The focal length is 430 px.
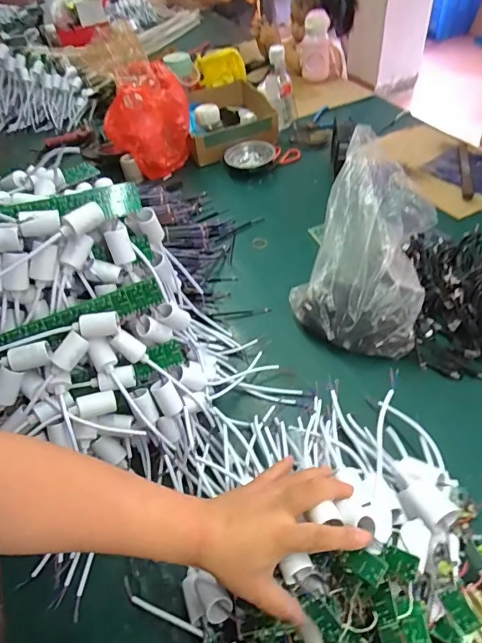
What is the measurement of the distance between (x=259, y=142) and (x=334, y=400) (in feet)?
2.697

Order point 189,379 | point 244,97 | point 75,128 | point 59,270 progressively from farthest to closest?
point 75,128
point 244,97
point 189,379
point 59,270

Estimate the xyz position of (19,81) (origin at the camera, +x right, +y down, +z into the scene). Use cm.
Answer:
(-83.8, -90.7, 162.8)

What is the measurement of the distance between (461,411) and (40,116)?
1.692m

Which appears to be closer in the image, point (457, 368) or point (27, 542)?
point (27, 542)

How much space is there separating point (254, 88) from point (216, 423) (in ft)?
3.612

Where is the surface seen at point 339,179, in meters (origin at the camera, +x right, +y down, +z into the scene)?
(0.167, -0.240, 0.725)

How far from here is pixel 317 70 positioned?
1.483 m

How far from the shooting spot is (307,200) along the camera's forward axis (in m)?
1.014

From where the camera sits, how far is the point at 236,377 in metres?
0.670

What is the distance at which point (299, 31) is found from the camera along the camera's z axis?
1557 millimetres

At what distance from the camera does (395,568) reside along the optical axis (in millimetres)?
371

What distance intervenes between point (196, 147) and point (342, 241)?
631 mm

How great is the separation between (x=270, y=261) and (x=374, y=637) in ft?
2.072

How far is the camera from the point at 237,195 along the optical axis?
107.5 centimetres

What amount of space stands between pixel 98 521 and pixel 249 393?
355 mm

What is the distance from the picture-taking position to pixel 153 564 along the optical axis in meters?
0.527

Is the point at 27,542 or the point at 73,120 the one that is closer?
the point at 27,542

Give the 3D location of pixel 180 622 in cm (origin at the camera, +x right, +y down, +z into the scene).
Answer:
(-6.5, 32.5, 46.6)

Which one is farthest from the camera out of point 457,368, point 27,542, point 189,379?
point 457,368

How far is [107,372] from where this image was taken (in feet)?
1.764

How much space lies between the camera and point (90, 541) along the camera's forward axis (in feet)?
1.173

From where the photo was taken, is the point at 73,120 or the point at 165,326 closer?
the point at 165,326
